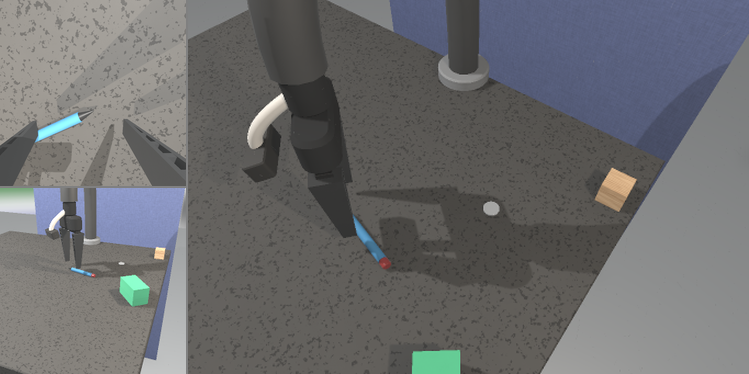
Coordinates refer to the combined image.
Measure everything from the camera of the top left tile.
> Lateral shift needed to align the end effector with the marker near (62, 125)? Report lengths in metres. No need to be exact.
left: 0.02 metres
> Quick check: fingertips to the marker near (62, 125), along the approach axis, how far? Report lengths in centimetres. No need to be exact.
1 centimetre
